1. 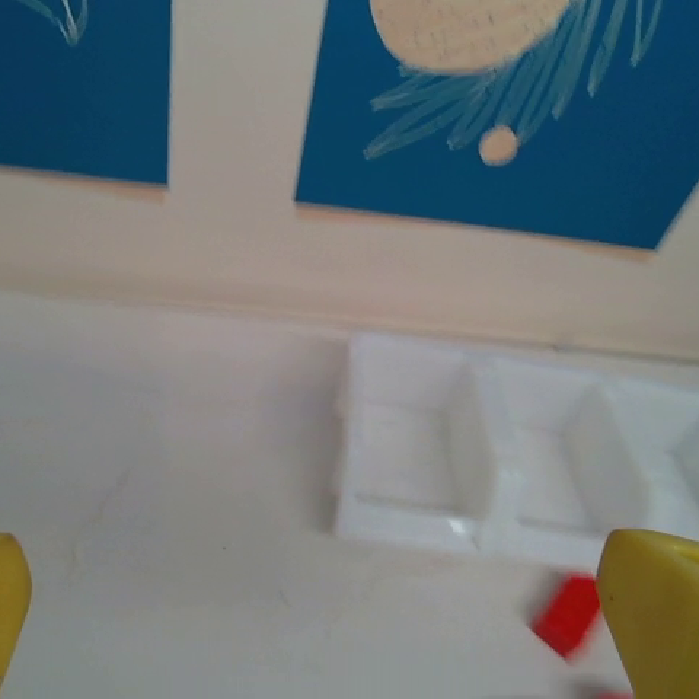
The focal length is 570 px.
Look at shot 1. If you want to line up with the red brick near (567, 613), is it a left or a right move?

The red brick near (567, 613)? right.

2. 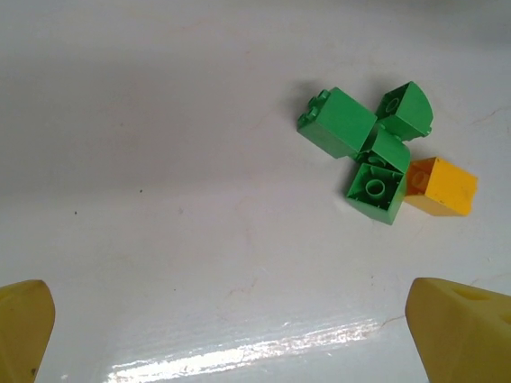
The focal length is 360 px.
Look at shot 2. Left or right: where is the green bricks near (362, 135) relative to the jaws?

Right, no doubt.

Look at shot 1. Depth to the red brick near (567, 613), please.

It's roughly 0.401 m from the lens.

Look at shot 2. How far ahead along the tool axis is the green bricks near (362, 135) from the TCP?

Approximately 0.164 m.

